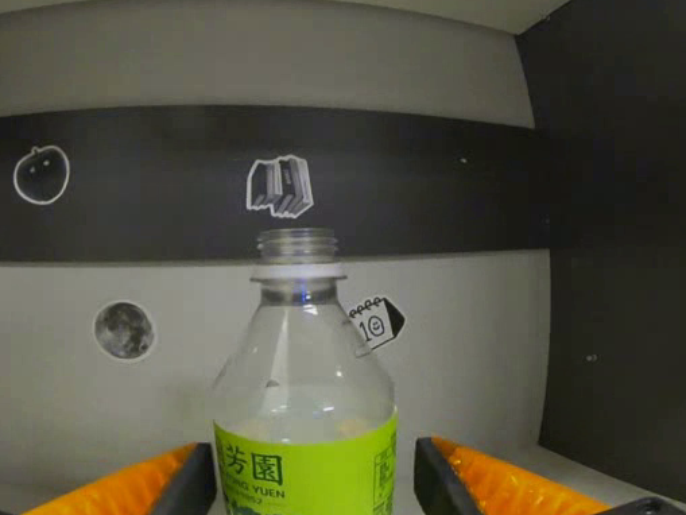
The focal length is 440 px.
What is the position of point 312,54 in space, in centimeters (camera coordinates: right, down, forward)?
(-2.1, -17.0, 28.7)

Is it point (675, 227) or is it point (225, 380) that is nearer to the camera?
point (225, 380)

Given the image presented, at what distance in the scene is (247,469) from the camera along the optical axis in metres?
0.116

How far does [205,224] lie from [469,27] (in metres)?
0.303

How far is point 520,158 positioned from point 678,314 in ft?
0.628

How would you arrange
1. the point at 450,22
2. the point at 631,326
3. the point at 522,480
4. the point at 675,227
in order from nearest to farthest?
the point at 522,480, the point at 675,227, the point at 631,326, the point at 450,22

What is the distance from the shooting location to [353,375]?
0.127m

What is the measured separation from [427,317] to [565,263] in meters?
0.132

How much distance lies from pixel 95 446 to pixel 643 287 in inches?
15.70

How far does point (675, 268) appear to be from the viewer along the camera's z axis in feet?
0.715

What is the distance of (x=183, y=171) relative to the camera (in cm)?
25.9

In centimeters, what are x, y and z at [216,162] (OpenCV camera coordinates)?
(-8.2, -7.0, 26.5)

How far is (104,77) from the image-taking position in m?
0.246

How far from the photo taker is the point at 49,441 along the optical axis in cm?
22.9

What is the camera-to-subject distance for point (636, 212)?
0.817ft

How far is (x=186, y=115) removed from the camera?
260 millimetres

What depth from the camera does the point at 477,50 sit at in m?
0.328

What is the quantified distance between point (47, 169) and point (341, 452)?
0.265m

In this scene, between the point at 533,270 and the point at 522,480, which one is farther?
the point at 533,270

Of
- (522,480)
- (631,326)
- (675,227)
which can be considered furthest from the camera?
(631,326)

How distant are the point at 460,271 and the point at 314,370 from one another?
0.697ft

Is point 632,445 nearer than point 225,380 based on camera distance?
No

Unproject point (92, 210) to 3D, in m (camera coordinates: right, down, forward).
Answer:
(-0.161, -0.033, 0.242)
